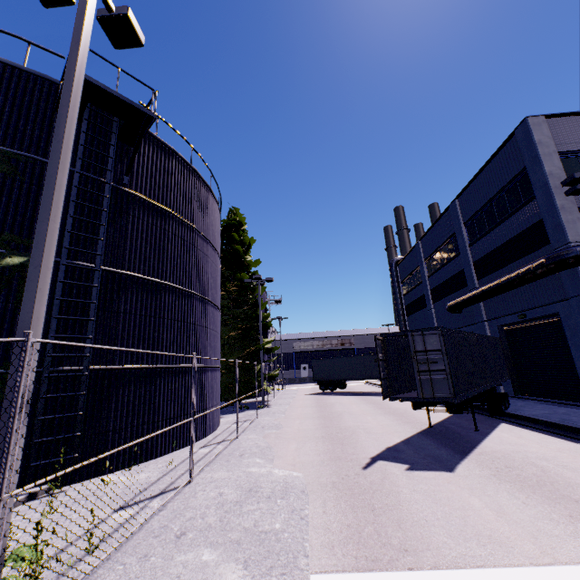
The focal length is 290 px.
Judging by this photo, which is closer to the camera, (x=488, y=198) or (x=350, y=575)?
(x=350, y=575)

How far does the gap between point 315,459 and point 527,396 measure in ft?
54.6

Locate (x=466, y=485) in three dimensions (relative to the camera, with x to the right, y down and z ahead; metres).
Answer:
(3.88, 4.30, 6.38)

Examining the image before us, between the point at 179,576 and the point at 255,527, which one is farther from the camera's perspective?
the point at 255,527

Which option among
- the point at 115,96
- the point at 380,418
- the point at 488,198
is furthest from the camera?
the point at 488,198

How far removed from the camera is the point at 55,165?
424 cm

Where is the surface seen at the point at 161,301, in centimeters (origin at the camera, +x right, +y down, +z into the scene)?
(-481, 42, 1087)

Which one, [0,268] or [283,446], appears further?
[283,446]

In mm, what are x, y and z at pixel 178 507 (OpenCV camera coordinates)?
(-2285, 4432, 5922)

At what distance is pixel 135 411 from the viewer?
9266mm

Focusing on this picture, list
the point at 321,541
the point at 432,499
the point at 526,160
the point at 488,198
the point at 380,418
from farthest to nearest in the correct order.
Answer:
1. the point at 488,198
2. the point at 526,160
3. the point at 380,418
4. the point at 432,499
5. the point at 321,541

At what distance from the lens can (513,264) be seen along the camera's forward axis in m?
17.9

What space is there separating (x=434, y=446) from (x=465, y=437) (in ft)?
5.75

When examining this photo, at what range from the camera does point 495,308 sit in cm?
1992

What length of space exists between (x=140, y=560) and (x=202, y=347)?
8.93 meters

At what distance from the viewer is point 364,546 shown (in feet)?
14.6

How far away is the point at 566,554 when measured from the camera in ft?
13.1

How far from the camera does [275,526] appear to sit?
4973mm

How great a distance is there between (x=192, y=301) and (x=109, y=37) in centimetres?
861

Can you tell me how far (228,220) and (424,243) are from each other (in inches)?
791

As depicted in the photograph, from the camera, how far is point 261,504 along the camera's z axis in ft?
19.2

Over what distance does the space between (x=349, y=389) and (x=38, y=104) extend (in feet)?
114

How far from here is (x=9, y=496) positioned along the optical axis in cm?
298
